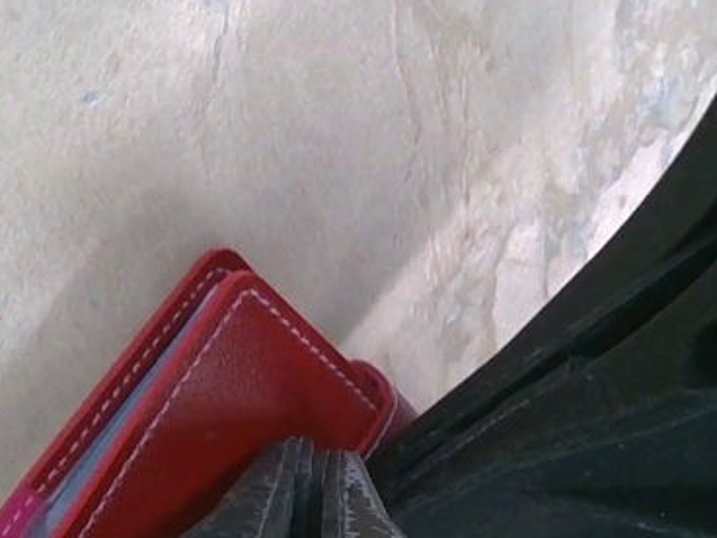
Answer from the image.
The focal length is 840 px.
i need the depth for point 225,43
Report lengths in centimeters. ~16.9 cm
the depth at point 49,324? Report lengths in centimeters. ~14.8 cm
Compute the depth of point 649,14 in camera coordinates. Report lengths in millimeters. ~270 mm
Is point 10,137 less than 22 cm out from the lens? yes
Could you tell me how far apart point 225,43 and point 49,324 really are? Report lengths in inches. ~2.5 in
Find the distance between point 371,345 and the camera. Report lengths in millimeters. ~199 mm
